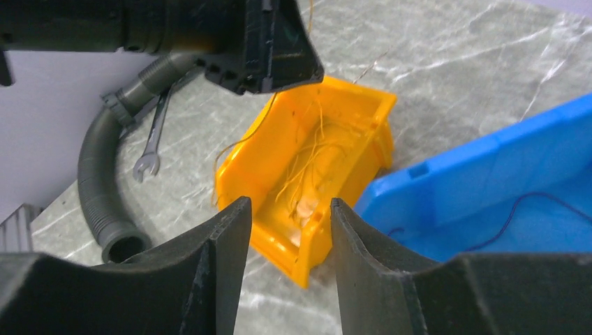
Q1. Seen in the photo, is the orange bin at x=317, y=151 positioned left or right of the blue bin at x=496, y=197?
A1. left

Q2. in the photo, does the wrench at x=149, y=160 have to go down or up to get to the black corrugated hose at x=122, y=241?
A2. down

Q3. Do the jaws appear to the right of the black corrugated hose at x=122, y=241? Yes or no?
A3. yes

